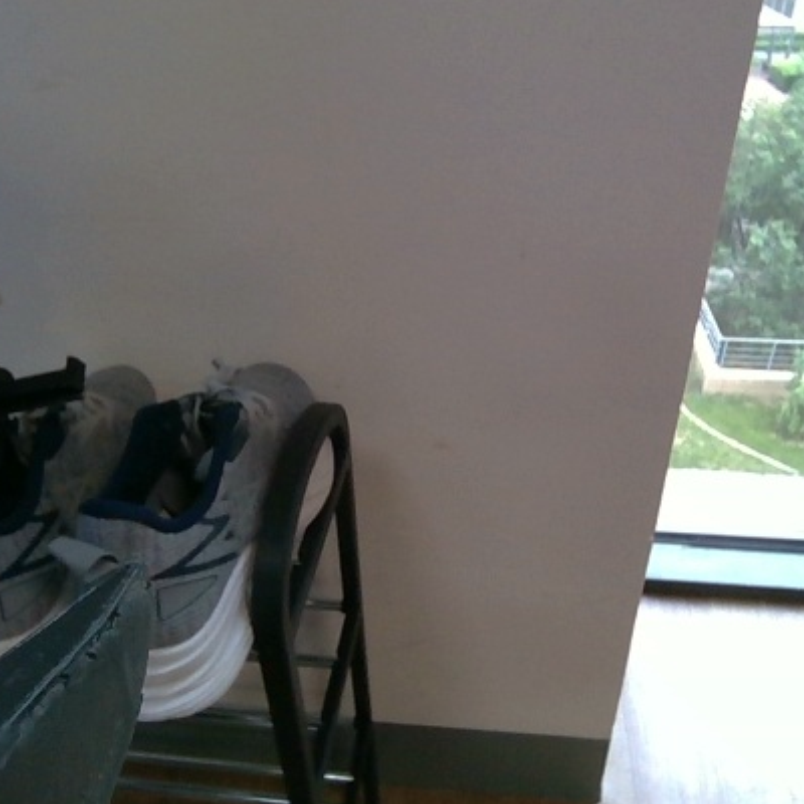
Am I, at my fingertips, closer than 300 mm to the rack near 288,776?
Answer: no
